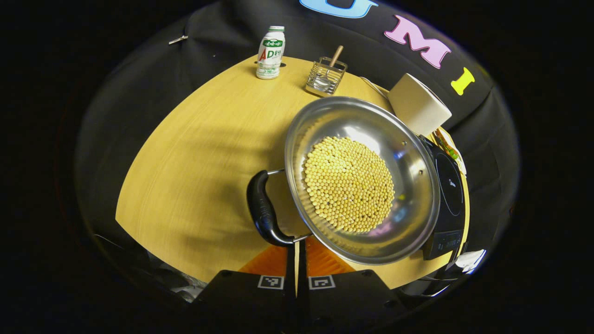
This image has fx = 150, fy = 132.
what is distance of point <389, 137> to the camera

Approximately 25.0 cm

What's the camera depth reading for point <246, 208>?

Approximately 18.1 cm

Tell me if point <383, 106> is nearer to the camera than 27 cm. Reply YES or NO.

NO

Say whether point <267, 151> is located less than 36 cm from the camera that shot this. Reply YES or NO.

YES

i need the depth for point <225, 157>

Approximately 20.6 cm

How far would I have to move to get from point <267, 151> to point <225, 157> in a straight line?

Approximately 6.7 cm

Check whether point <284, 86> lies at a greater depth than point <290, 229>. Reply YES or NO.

YES

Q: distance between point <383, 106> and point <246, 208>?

Approximately 53.0 cm

